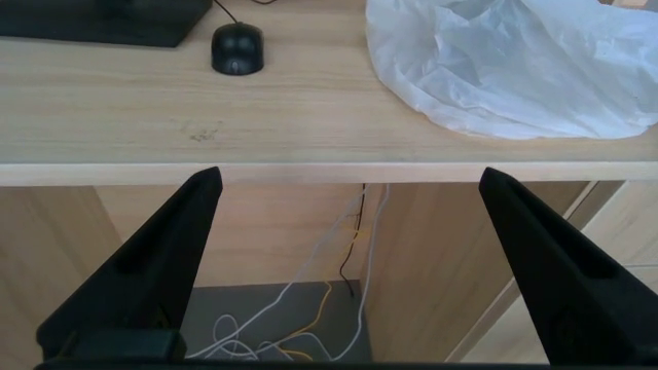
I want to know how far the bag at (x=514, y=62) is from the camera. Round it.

10 inches, roughly.

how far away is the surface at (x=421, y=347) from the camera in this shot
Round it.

Looks like 27 inches.

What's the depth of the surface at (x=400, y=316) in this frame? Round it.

It's about 31 inches away.

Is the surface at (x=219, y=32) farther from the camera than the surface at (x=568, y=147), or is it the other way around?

The surface at (x=219, y=32) is the farther one.

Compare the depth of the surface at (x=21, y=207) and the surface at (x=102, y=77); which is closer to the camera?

The nearer one is the surface at (x=102, y=77).

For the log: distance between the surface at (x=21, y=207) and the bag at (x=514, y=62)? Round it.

Approximately 31 inches.

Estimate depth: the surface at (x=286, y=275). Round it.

Somewhere near 44 inches.

